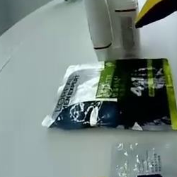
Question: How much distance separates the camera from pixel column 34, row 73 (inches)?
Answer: 11.5 in.

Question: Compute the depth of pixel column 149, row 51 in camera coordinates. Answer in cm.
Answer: 23.2 cm.

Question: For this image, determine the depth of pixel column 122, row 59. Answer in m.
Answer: 0.225 m.

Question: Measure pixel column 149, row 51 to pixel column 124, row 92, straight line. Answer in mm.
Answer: 103 mm.

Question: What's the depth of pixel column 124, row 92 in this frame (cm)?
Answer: 17.8 cm.

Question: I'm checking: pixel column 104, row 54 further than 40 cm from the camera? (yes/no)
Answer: No.

